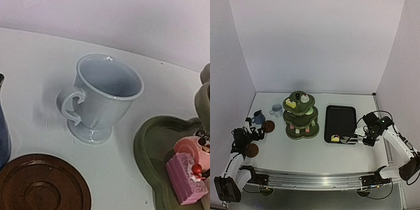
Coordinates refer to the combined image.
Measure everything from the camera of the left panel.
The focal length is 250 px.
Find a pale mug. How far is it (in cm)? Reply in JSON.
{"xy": [100, 96], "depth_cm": 27.2}
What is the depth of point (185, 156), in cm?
34.4
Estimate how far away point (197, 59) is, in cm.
61.7
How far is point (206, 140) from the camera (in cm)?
35.0
